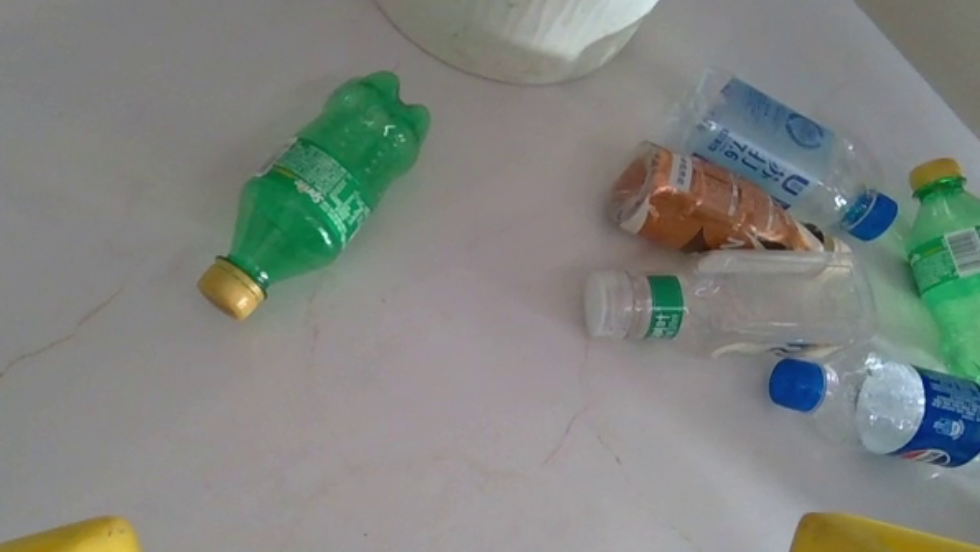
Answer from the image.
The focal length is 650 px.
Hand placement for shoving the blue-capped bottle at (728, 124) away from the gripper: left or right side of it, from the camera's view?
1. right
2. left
2. left

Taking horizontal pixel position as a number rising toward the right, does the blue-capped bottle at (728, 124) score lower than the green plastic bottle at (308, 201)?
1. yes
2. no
2. no

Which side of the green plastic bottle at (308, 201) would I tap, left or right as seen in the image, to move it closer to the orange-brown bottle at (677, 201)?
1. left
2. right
1. left

